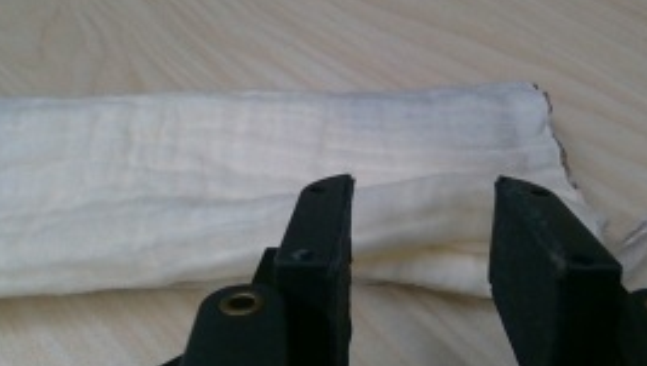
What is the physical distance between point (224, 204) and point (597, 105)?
5.01 inches

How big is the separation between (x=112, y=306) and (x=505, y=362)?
108mm

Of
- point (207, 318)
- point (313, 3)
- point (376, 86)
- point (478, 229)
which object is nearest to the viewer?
point (207, 318)

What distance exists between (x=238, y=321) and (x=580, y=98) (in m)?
0.153

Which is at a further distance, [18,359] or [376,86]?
[376,86]

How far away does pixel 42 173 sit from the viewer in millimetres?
169

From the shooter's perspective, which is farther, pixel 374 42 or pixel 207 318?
pixel 374 42

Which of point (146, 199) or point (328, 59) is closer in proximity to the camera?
point (146, 199)

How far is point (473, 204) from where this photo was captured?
0.135m

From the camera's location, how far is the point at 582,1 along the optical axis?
201mm

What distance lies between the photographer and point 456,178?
0.139 m

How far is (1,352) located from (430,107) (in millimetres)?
140

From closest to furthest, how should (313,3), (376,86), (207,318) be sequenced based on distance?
1. (207,318)
2. (376,86)
3. (313,3)

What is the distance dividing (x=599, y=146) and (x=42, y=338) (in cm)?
17.4

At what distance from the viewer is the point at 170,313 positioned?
0.149 metres

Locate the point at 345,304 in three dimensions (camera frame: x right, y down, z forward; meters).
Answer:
(0.003, 0.018, 0.079)

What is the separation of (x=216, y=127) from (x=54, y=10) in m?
0.112

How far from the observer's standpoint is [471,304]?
0.460 feet

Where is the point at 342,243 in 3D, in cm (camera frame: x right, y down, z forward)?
(0.3, 0.9, 7.9)

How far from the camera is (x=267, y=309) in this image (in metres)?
0.068

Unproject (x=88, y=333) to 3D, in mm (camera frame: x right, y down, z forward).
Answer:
(-63, 41, 149)

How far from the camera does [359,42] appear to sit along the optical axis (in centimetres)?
20.1

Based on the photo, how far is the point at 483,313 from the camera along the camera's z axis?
0.454 feet
